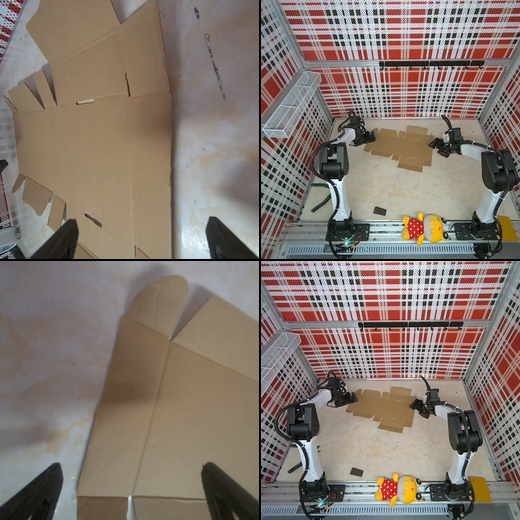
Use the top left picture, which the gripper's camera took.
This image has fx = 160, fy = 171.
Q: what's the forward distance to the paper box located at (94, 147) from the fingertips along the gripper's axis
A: That'd be 109 mm.
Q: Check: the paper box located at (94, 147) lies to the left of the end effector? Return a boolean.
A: true
